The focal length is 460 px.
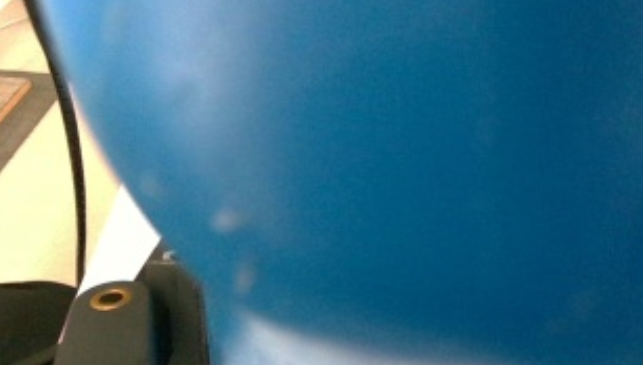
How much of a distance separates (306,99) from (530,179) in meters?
0.02

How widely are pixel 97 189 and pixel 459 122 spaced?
1.25 metres

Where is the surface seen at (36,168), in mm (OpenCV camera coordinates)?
(-852, -41, 1307)

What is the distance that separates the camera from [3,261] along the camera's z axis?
1064mm

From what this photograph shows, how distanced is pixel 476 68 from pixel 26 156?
159.8cm

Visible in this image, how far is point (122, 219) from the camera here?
260 mm

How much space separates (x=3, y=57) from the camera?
1775 mm

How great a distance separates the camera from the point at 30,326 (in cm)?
31.7

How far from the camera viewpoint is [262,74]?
43mm

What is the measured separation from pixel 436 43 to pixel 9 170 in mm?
1563

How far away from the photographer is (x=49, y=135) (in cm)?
142.7

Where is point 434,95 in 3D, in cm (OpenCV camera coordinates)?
(1.0, -0.8, 4.2)

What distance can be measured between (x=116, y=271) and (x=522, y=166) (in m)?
0.23

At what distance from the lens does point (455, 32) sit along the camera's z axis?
40 mm

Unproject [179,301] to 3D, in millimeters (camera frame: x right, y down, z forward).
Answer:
(-27, 22, 84)

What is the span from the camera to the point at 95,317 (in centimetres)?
6.9

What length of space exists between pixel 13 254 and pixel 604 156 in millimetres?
1318

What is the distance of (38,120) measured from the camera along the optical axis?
1.48 metres
